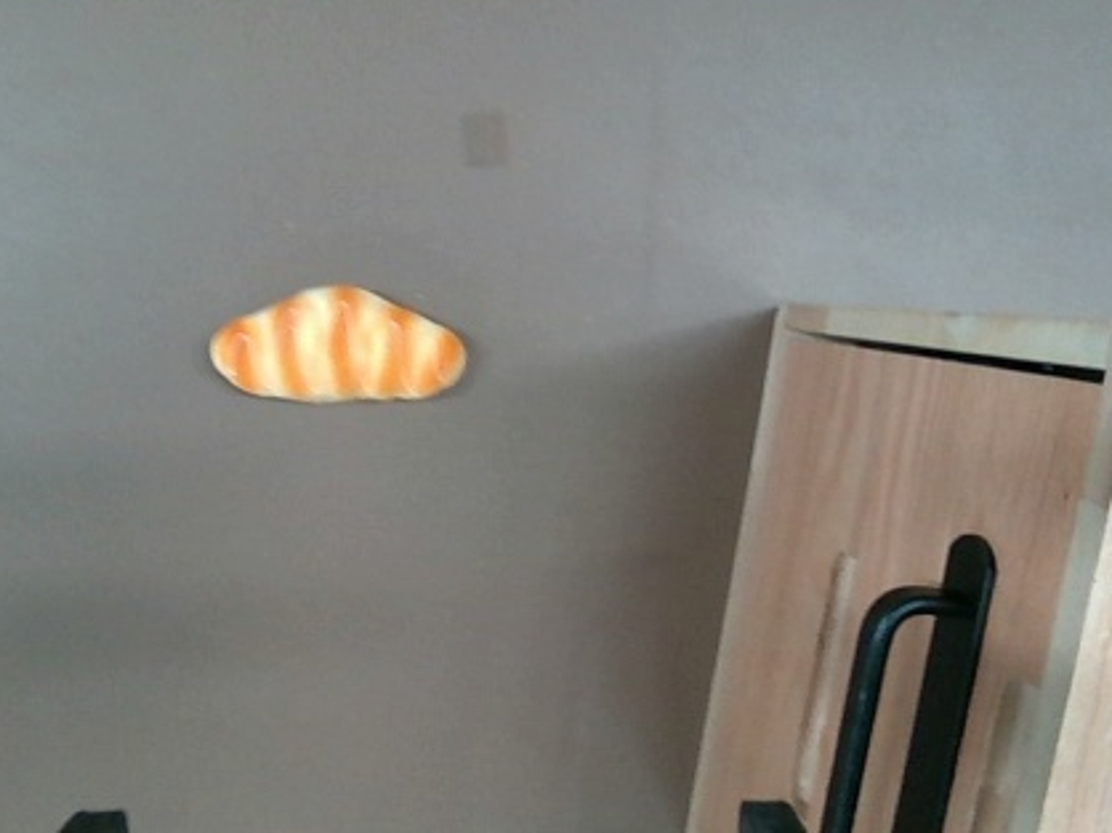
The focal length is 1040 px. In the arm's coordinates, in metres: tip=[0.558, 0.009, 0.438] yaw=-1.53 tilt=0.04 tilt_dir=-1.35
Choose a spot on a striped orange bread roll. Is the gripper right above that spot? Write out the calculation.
Striped orange bread roll: at (333, 341)
Spot straight below the gripper: (448, 415)
Error right in the picture ≈ -0.060 m
Error up in the picture ≈ 0.045 m
Picture right, in the arm's axes = (cos(yaw), sin(yaw)) = (cos(-1.53), sin(-1.53)) = (0.041, -0.999)
Picture up, in the arm's axes = (-sin(yaw), cos(yaw)) = (0.999, 0.041)
Move = error right × picture right + error up × picture up = -0.060 × (0.041, -0.999) + 0.045 × (0.999, 0.041) = (0.042, 0.062) m
New position = tip + move = (0.558, 0.009) + (0.042, 0.062) = (0.600, 0.071) m
Distance to move = √(0.042² + 0.062²) = 0.075 m
Lined up (within 0.02 m)? 0.075 ≥ 0.02, so no
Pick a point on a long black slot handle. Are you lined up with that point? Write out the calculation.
Long black slot handle: at (961, 600)
Spot straight below the gripper: (448, 415)
Error right in the picture ≈ 0.174 m
Error up in the picture ≈ -0.030 m
Picture right, in the arm's axes = (cos(yaw), sin(yaw)) = (cos(-1.53), sin(-1.53)) = (0.041, -0.999)
Picture up, in the arm's axes = (-sin(yaw), cos(yaw)) = (0.999, 0.041)
Move = error right × picture right + error up × picture up = 0.174 × (0.041, -0.999) + (-0.030) × (0.999, 0.041) = (-0.023, -0.175) m
New position = tip + move = (0.558, 0.009) + (-0.023, -0.175) = (0.535, -0.166) m
Distance to move = √((-0.023)² + (-0.175)²) = 0.177 m
Lined up (within 0.02 m)? 0.177 ≥ 0.02, so no
